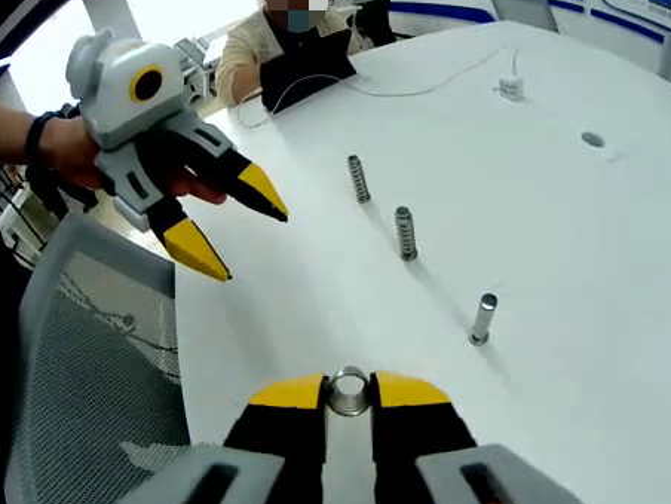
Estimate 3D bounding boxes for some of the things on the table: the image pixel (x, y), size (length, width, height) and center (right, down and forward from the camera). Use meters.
1. metal pin: [478, 333], [0.012, 0.011, 0.058], [0.102, 0.052, 0.200] m
2. metal pin: [403, 216], [0.015, 0.009, 0.056], [0.062, -0.013, 0.271] m

